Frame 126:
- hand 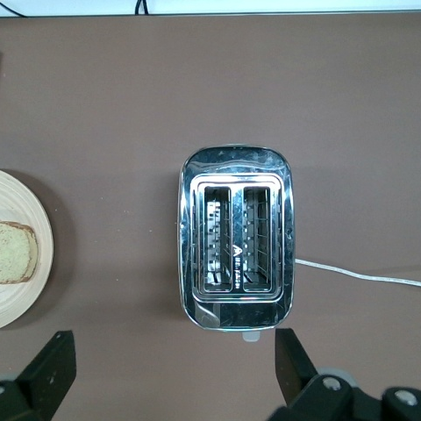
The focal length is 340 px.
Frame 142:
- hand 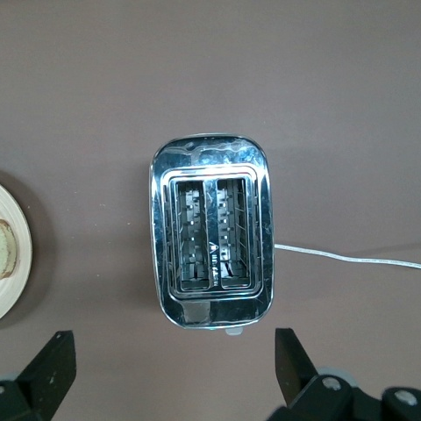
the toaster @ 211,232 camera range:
43.3 centimeters
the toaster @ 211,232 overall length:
24.9 centimeters
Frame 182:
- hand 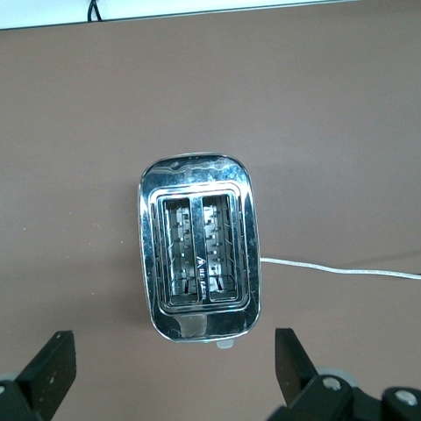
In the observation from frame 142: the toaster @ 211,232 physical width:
15.6 centimeters
